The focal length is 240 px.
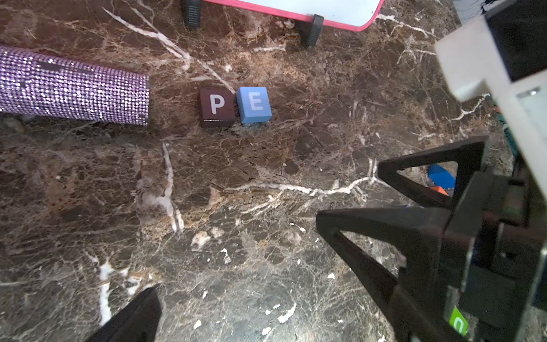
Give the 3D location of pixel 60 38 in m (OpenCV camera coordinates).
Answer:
(-0.169, -0.098, 0.184)

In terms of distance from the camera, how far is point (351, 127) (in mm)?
297

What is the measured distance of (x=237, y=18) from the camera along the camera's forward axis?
0.26m

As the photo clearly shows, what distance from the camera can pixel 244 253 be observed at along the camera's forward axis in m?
0.21

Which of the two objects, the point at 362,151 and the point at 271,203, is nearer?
the point at 271,203

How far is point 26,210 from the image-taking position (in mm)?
158

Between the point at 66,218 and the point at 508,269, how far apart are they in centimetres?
24.5

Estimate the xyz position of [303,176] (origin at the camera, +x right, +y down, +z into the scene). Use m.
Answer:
(0.032, 0.006, 0.253)

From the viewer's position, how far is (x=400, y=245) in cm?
10.3

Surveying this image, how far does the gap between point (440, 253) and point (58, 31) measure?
0.29 metres

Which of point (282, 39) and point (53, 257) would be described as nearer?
point (53, 257)

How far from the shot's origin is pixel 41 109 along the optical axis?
0.497 ft

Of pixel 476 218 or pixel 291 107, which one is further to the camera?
pixel 291 107

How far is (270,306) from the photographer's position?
21.1 cm

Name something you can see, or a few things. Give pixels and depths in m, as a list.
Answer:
- glittery purple tube (45, 85): 0.145 m

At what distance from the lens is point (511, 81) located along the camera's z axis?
0.284ft

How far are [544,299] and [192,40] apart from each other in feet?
0.95

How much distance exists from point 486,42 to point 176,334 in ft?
0.79
